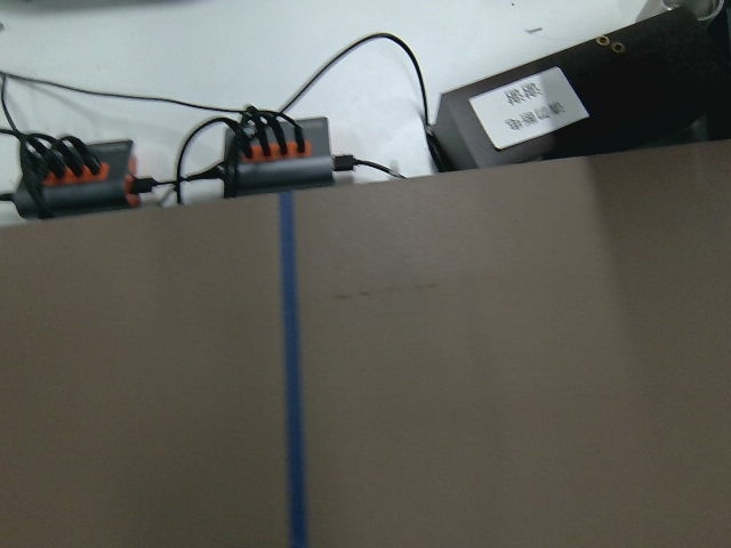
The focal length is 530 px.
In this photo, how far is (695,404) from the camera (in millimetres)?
321

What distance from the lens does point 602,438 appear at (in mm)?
316

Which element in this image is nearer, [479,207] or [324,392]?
[324,392]

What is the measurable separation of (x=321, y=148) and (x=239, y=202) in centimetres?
8.7

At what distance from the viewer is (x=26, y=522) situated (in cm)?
30.5

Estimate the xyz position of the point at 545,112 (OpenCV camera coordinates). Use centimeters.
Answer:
(12.9, -11.5, 38.1)

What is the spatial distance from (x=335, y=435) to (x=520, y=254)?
166 mm

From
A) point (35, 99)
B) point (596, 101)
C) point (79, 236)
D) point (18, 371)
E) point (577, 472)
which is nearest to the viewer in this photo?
point (577, 472)

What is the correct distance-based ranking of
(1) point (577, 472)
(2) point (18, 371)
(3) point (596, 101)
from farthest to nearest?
(3) point (596, 101) > (2) point (18, 371) > (1) point (577, 472)

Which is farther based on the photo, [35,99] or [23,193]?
[35,99]

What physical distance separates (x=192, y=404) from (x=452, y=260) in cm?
18.7

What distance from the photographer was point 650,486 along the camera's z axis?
0.31m

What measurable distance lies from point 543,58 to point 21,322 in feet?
1.34

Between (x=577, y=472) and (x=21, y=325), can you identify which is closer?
(x=577, y=472)

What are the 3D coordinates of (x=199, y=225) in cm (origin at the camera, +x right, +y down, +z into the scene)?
(-11.3, -3.2, 35.7)

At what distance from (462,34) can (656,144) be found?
20.1 centimetres

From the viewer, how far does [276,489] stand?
309 millimetres

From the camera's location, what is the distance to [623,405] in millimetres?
321

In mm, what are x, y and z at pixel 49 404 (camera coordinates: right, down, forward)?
(-195, 82, 324)

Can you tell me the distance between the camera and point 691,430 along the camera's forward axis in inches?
12.46

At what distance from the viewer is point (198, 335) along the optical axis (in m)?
0.34

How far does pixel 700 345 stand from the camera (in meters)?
0.33
